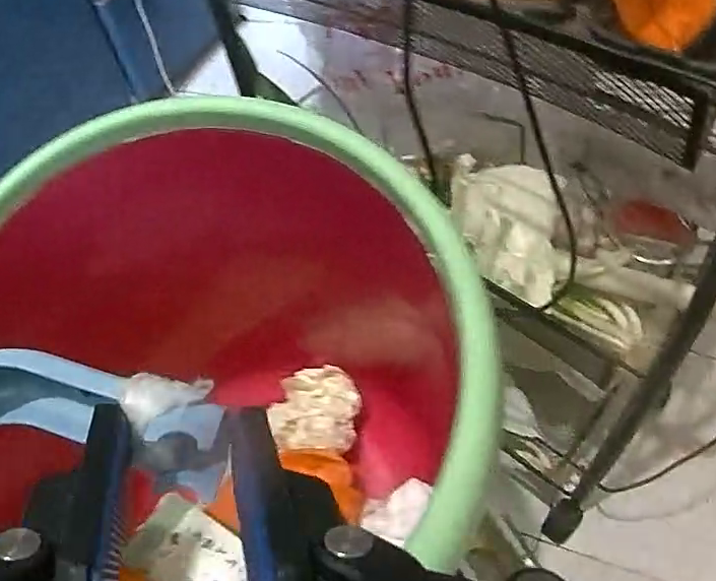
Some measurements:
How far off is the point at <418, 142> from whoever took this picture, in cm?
Approx. 49.0 cm.

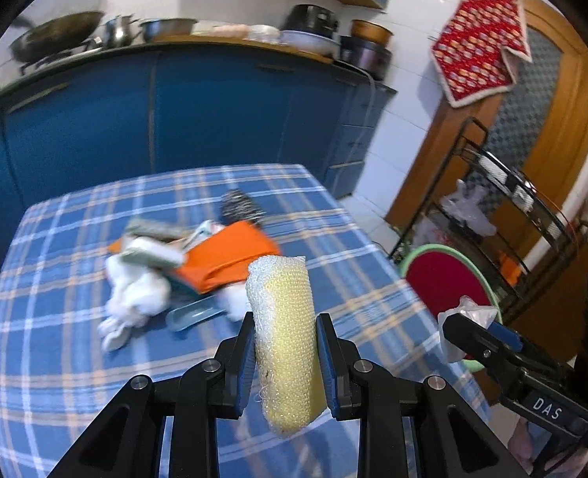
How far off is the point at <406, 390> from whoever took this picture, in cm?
Approx. 6.3 cm.

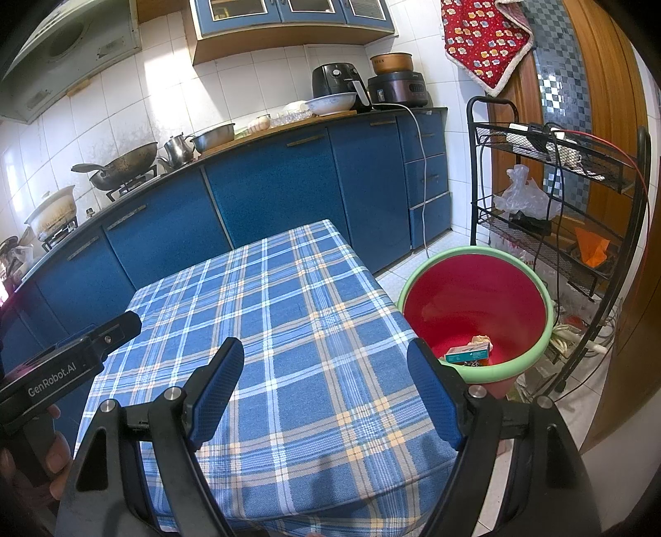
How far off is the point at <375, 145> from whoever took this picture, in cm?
Approx. 96.0 cm.

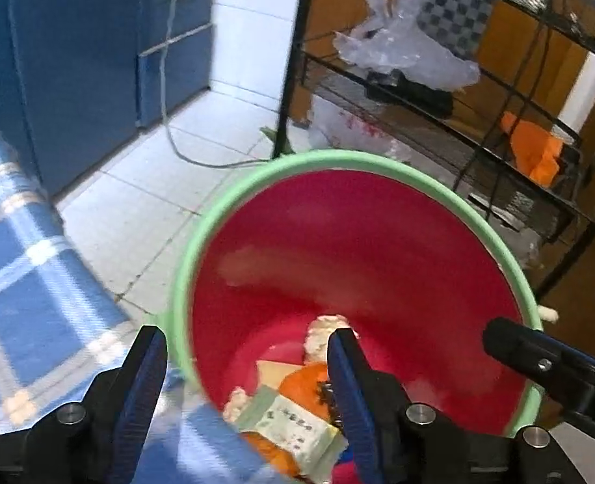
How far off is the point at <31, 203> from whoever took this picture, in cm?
Approx. 19.6 cm.

